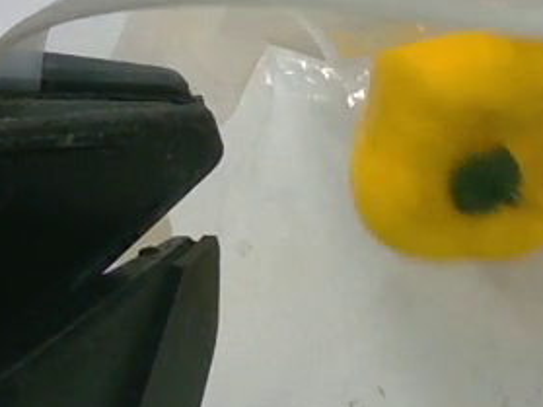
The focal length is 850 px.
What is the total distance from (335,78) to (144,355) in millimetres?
243

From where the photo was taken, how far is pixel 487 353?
0.303 meters

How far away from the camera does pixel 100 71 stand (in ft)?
0.406

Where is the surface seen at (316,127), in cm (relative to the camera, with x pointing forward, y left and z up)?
(35.4, -2.0, 3.1)

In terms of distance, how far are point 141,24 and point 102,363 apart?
0.328m

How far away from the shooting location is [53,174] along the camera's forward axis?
0.109 meters

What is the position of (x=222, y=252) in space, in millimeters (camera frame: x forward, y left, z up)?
(383, 19, -21)

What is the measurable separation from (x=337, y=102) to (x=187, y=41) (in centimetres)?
8.9

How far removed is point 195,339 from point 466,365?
0.620ft

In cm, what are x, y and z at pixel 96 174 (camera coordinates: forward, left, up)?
(11.4, 2.1, 0.4)

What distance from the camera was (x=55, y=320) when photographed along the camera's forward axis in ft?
0.359

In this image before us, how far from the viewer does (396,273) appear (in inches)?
12.93

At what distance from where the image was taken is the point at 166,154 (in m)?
0.122

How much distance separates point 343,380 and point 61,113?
0.822 ft

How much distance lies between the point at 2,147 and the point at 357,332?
0.828 feet

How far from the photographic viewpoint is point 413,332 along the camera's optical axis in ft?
1.059

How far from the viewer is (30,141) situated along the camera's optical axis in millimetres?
104

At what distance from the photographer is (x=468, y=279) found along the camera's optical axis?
309 millimetres
